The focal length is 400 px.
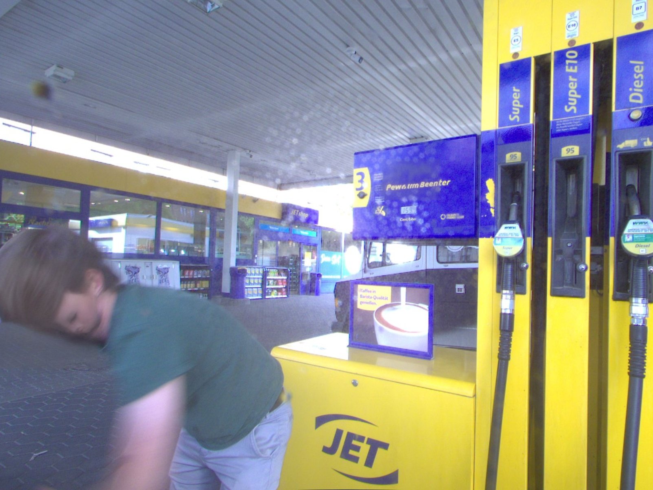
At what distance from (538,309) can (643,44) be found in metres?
4.25

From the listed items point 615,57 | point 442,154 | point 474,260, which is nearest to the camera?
point 615,57

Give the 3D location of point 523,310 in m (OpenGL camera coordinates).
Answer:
(2.47, -0.77, -4.76)

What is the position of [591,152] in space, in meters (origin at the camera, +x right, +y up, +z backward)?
(0.84, 0.28, -1.20)

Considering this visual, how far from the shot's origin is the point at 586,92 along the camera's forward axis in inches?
47.3

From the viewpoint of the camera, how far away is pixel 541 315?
461 cm

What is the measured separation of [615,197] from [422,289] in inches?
182

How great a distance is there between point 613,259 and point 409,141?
713mm

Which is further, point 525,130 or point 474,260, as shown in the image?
point 474,260

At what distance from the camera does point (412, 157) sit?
1.58 meters

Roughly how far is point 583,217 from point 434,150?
484 mm

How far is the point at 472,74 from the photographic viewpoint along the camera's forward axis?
3.79 feet

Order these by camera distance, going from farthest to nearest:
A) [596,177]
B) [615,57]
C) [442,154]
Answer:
[442,154] > [596,177] > [615,57]

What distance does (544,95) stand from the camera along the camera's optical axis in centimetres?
107

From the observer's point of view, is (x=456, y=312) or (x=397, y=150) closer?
(x=397, y=150)

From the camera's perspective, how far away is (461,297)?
517cm

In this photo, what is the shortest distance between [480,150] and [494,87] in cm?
17

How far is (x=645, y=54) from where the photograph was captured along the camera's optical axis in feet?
3.21

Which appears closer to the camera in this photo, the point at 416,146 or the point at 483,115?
the point at 483,115

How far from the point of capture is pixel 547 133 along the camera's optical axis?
1.26m

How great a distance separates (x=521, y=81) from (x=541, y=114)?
0.18m

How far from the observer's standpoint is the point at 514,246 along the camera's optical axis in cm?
132

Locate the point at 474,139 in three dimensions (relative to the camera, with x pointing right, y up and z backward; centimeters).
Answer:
(46, 31, -119)
